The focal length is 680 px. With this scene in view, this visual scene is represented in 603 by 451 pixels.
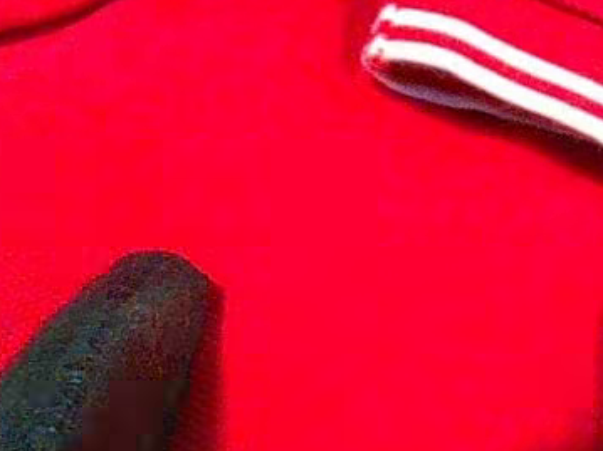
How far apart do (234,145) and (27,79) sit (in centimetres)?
4.3

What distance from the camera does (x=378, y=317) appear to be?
105mm

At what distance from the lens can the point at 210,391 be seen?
0.098 metres

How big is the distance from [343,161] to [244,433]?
5.2 cm

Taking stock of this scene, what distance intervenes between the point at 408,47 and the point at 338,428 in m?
0.066

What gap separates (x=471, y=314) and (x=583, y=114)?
0.041 metres

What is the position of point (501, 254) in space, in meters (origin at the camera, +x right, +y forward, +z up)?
(0.033, 0.112, -0.005)

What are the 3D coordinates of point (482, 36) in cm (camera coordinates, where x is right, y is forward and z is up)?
(3.1, 11.4, 3.3)

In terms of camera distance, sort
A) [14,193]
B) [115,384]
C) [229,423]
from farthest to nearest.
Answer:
[14,193], [229,423], [115,384]

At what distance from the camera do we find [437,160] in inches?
4.81

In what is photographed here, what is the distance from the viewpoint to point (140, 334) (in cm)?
7.9

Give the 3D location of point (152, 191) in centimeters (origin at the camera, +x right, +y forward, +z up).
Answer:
(-2.6, 12.0, 0.6)

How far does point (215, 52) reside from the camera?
0.139m

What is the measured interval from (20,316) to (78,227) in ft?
0.057

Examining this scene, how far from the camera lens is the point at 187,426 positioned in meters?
0.095

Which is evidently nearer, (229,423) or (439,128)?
(229,423)

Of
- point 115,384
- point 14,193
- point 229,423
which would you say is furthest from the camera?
point 14,193

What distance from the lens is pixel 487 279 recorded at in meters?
0.109

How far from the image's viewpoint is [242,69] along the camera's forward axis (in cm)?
13.7

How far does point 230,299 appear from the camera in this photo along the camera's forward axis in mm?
107

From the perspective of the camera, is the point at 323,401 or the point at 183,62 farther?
the point at 183,62
